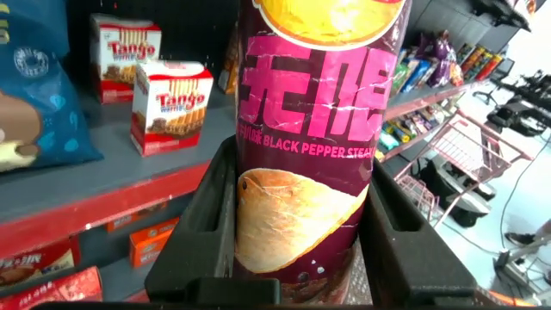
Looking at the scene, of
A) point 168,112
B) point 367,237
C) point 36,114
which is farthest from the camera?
point 168,112

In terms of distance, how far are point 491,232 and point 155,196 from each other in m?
2.348

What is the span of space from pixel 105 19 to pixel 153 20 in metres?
0.087

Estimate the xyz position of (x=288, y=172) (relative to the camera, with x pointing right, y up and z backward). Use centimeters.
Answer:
(0.6, -0.6, -8.5)

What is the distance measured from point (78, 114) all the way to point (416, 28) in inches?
51.55

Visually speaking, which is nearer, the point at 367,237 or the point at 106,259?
the point at 367,237

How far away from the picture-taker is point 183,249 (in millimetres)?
75

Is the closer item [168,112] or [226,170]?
[226,170]

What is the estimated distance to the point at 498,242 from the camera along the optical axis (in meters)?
1.878

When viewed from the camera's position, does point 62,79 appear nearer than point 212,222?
No

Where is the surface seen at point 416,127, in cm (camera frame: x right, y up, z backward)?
(91.1, 15.8, -172.2)

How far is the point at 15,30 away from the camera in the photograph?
0.279 meters

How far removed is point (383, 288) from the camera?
0.081 m

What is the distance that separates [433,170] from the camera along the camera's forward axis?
6.259 ft

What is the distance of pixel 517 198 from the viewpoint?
2412mm

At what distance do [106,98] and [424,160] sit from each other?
205.9 centimetres

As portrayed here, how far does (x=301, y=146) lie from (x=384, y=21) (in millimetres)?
40

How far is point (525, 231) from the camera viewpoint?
209.6cm

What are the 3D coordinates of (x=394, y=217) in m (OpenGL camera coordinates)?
(0.041, -0.021, -0.091)

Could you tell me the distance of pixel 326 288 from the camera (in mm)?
99

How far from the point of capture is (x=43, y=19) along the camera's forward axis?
0.950 feet

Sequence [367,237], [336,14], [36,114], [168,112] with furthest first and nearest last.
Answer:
1. [168,112]
2. [36,114]
3. [367,237]
4. [336,14]
